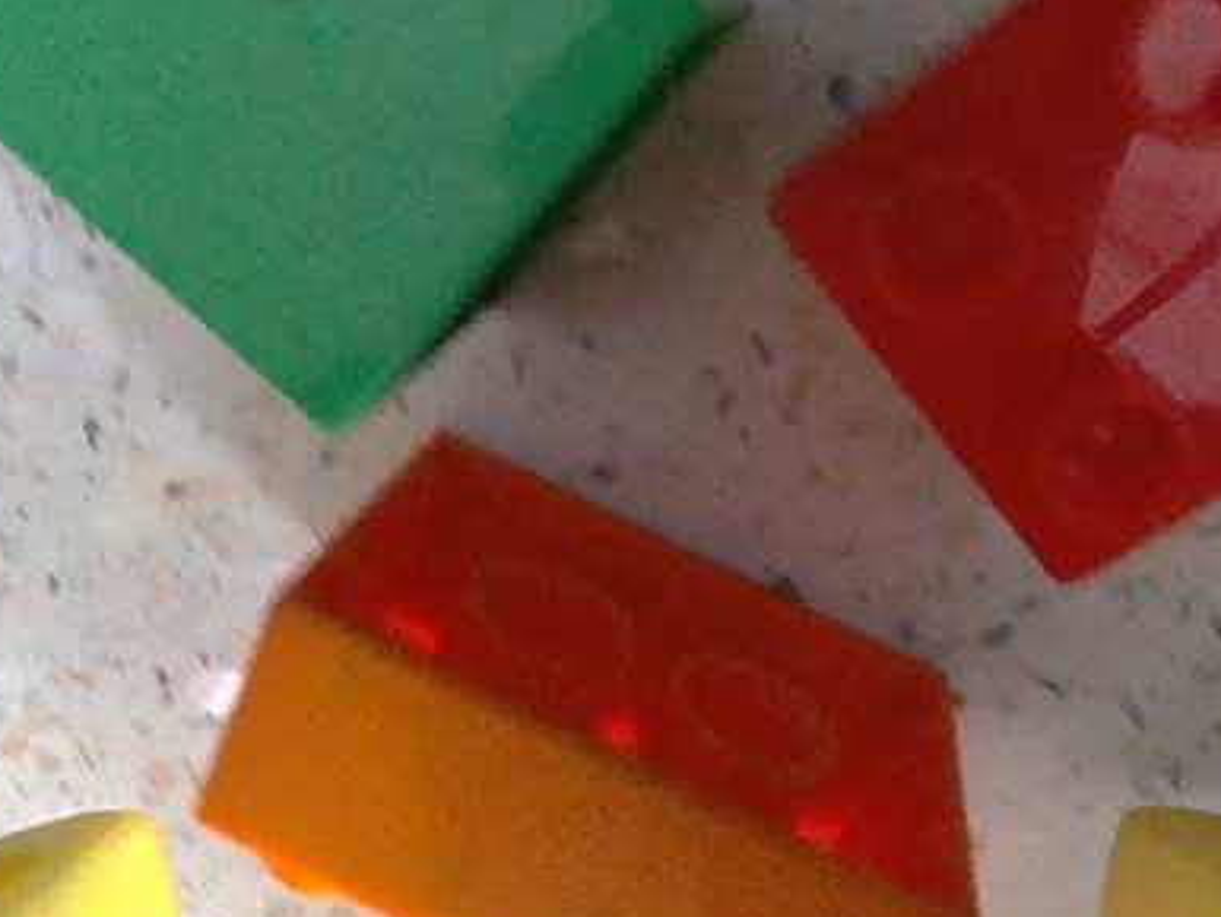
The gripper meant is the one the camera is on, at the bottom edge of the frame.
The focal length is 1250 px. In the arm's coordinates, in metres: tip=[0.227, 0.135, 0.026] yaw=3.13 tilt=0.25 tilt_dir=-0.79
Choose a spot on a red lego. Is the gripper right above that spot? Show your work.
Red lego: at (1165, 226)
Spot straight below the gripper: (635, 873)
Error right in the image ~ 0.032 m
Error up in the image ~ 0.048 m
Image right, in the arm's axes = (cos(yaw), sin(yaw)) = (cos(3.13), sin(3.13)) = (-1.000, 0.012)
Image up, in the arm's axes = (-sin(yaw), cos(yaw)) = (-0.012, -1.000)
Move = error right * image right + error up * image up = 0.032 * (-1.000, 0.012) + 0.048 * (-0.012, -1.000) = (-0.033, -0.048) m
New position = tip + move = (0.227, 0.135) + (-0.033, -0.048) = (0.194, 0.087) m
Length of the move = sqrt((-0.033)**2 + (-0.048)**2) = 0.058 m
Lined up (within 0.02 m)? 0.058 >= 0.02, so no
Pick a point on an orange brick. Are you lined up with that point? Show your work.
Orange brick: at (607, 766)
Spot straight below the gripper: (635, 873)
Error right in the image ~ 0.001 m
Error up in the image ~ 0.018 m
Image right, in the arm's axes = (cos(yaw), sin(yaw)) = (cos(3.13), sin(3.13)) = (-1.000, 0.012)
Image up, in the arm's axes = (-sin(yaw), cos(yaw)) = (-0.012, -1.000)
Move = error right * image right + error up * image up = 0.001 * (-1.000, 0.012) + 0.018 * (-0.012, -1.000) = (-0.001, -0.018) m
New position = tip + move = (0.227, 0.135) + (-0.001, -0.018) = (0.226, 0.117) m
Length of the move = sqrt((-0.001)**2 + (-0.018)**2) = 0.018 m
Lined up (within 0.02 m)? 0.018 < 0.02, so yes
